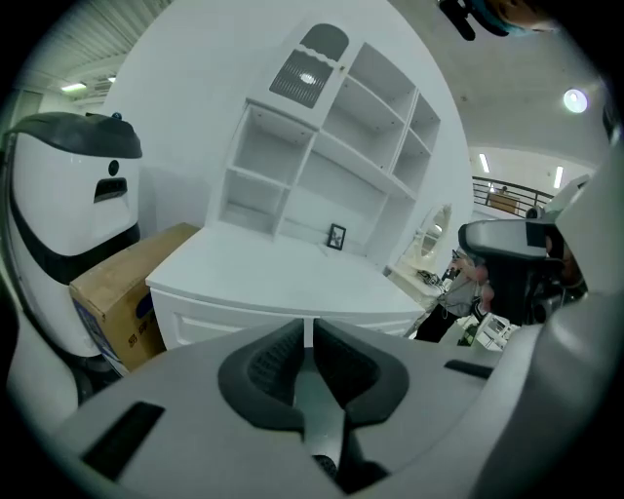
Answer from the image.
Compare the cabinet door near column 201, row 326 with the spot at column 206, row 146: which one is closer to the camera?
the cabinet door near column 201, row 326

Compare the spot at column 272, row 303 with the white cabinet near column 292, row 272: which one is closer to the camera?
the spot at column 272, row 303

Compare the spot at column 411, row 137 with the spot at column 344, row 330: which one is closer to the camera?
the spot at column 344, row 330

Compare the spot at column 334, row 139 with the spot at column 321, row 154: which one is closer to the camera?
the spot at column 334, row 139

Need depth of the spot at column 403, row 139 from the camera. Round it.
0.62 m

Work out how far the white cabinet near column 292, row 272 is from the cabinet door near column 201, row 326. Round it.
0.31 m

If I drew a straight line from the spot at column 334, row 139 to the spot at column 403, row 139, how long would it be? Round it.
0.43 m

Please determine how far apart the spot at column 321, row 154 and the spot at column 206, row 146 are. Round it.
0.64 m

